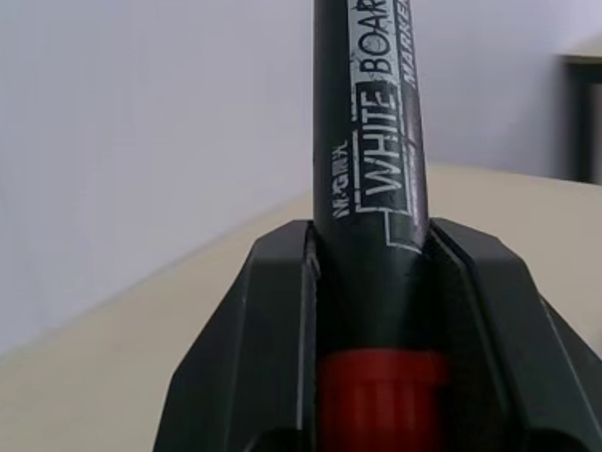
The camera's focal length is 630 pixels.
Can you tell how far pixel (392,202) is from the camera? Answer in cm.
8.8
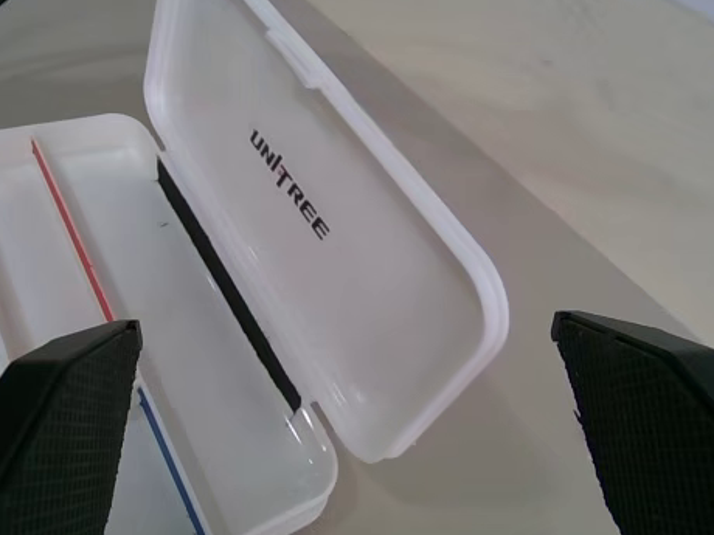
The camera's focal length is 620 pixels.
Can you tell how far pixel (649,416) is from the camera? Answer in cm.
7.9
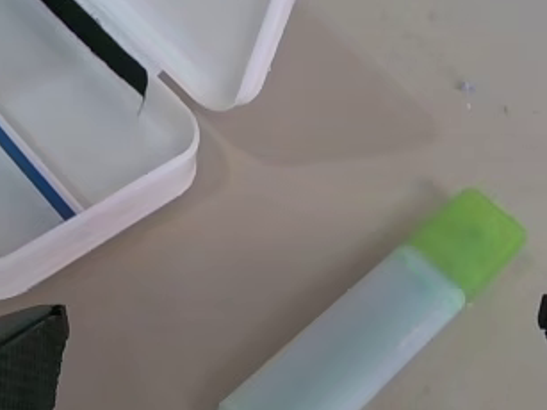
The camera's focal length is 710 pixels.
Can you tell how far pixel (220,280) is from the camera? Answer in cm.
19.3
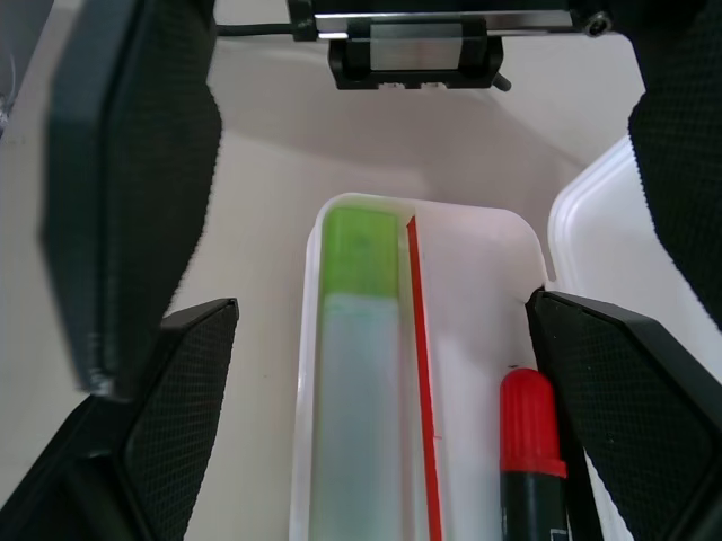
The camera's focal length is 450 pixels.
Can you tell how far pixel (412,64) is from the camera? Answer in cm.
10.9
